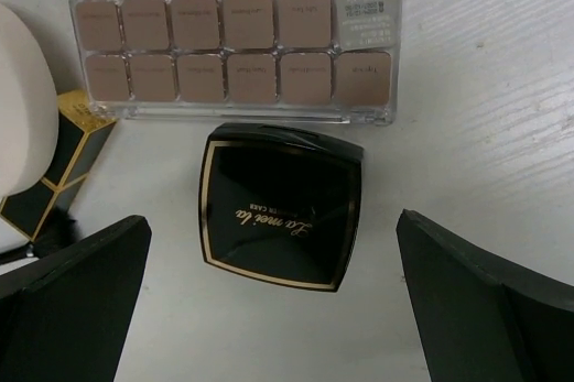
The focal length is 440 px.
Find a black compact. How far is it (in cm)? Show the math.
Pixel: (279, 187)
Edges: (200, 194), (358, 217)
Span in the image = sqrt((358 - 200)**2 + (217 - 194)**2) = 160 px
Physical span ~ 6.5 cm
Distance from the camera = focal length * physical span / span in the image = 440 * 6.5 / 160 = 17.9 cm
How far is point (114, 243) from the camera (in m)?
0.119
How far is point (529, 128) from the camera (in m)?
0.160
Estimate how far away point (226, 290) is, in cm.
22.1
